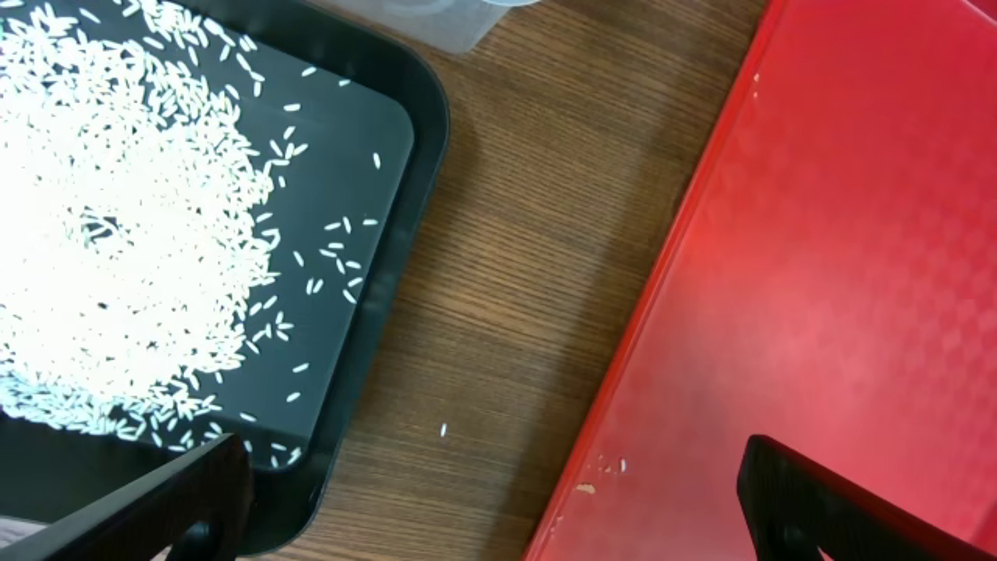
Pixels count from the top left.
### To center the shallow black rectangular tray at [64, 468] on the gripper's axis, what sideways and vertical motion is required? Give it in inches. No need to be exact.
To center the shallow black rectangular tray on the tool axis, the gripper moves 6 in to the left and 3 in down.

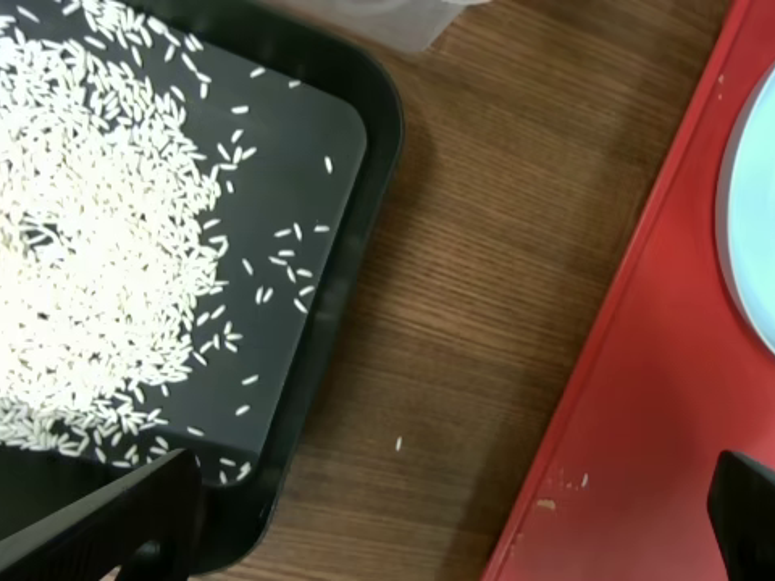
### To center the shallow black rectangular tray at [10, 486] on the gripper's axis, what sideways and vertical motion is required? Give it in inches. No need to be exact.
To center the shallow black rectangular tray on the tool axis, the gripper moves 6 in to the left and 3 in down.

